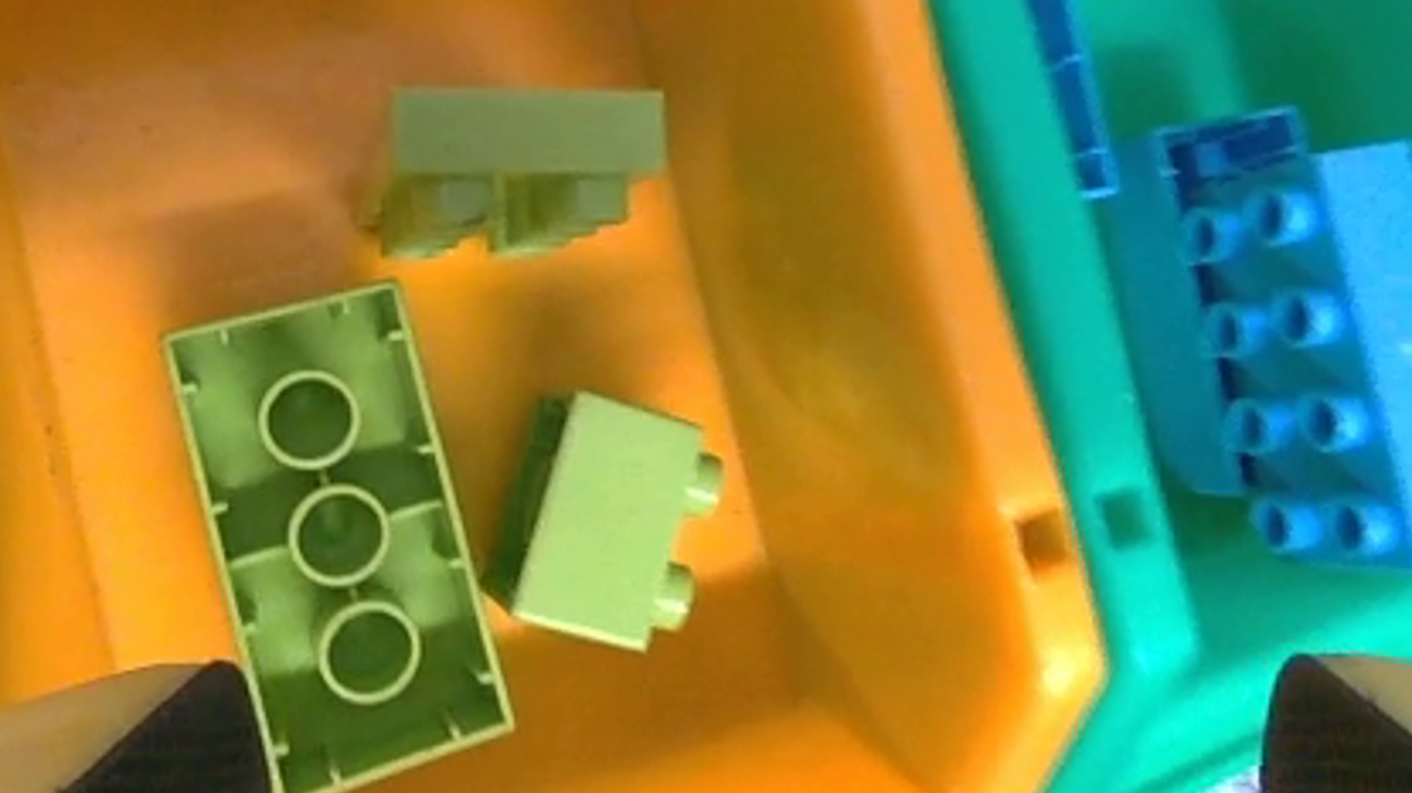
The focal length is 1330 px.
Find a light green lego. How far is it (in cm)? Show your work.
Location: (607, 488)
Edge pixels: (575, 632), (641, 411)
Size in pixels = sqrt((641 - 575)^2 + (632 - 411)^2) = 231 px
Real size: about 3.1 cm
Depth = focal length * real size / size in pixels = 1330 * 3.1 / 231 = 17.8 cm
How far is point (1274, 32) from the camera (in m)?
0.252
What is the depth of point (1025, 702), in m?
0.152
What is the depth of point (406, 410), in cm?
18.5
